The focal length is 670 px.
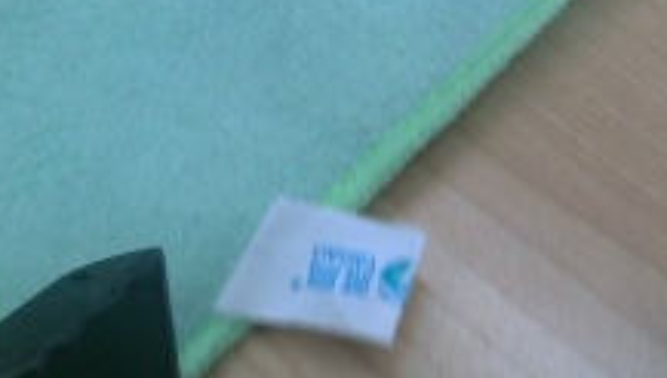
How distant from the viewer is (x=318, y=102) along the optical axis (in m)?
0.138

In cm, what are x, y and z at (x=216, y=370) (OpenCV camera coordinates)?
(-2.0, 3.2, 12.1)

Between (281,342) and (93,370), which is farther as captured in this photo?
(281,342)

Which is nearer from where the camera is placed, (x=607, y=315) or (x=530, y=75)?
(x=607, y=315)

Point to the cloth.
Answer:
(176,32)

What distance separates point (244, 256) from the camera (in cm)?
11.9

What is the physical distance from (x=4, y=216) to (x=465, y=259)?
0.087 m

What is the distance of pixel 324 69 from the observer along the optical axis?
14.1 centimetres

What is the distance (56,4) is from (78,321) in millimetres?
110

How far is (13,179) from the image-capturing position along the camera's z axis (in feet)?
0.460

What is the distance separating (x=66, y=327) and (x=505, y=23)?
106 millimetres

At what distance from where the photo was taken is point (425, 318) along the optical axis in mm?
119

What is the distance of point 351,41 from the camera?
14.3cm

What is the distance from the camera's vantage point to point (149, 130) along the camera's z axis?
14.2cm

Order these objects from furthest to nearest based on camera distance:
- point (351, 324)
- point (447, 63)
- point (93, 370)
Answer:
1. point (447, 63)
2. point (351, 324)
3. point (93, 370)

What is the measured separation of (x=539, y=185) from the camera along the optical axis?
5.03 inches

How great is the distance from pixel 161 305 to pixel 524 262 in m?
0.067

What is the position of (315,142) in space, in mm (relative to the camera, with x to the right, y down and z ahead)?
(-3, -9, 134)
